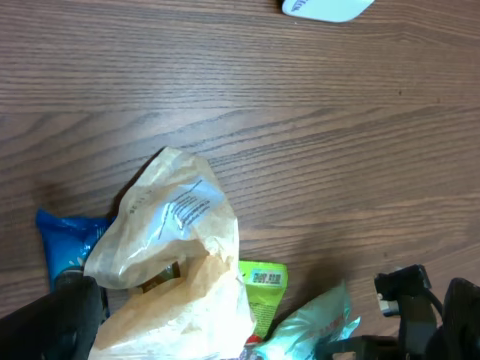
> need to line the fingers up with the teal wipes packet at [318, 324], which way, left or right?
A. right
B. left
A
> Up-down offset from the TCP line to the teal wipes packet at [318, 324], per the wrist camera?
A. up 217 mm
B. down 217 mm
B
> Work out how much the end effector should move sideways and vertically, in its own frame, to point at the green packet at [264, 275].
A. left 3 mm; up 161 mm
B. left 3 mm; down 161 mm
B
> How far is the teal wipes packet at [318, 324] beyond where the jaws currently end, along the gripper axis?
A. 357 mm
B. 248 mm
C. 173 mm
C
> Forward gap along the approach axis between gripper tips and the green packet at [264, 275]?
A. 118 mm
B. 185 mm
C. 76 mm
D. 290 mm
B
